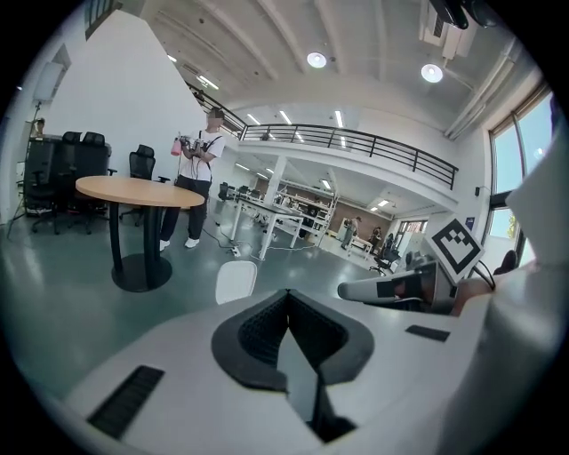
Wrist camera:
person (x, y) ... 200,179
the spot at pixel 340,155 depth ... 3.11 m
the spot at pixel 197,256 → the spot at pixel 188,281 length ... 0.44 m
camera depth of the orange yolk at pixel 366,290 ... not found
